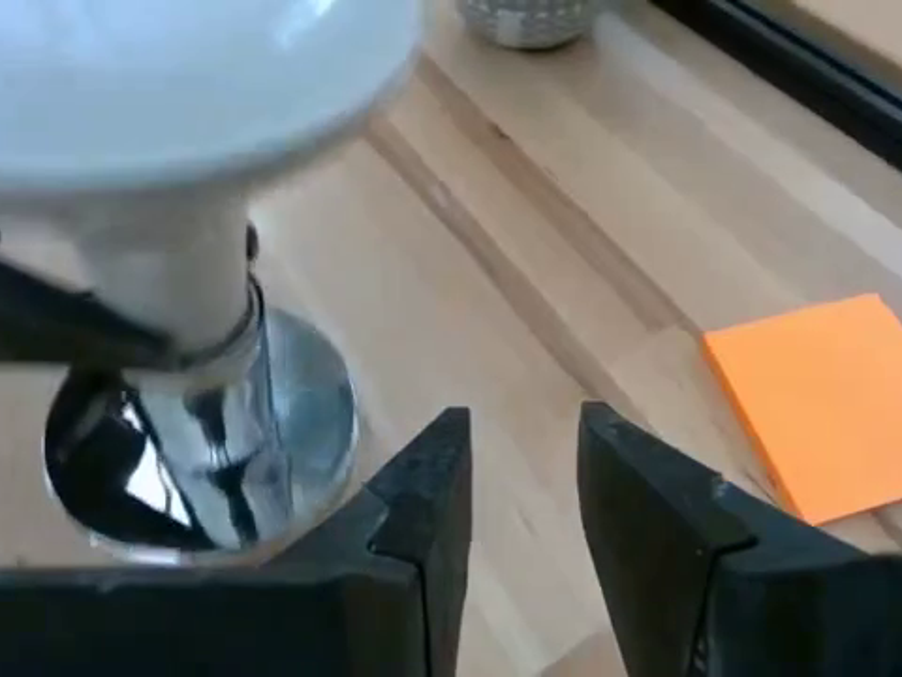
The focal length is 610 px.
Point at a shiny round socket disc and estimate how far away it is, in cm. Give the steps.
Pixel: (196, 472)
Opposite edges: (58, 498), (353, 404)
Apparent size = sqrt((353 - 58)^2 + (498 - 404)^2) = 310 px
True size ≈ 10.6 cm
Depth = focal length * true size / apparent size = 610 * 10.6 / 310 = 20.9 cm
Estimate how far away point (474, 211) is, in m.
0.28
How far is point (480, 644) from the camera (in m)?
0.19
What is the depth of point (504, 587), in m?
0.19
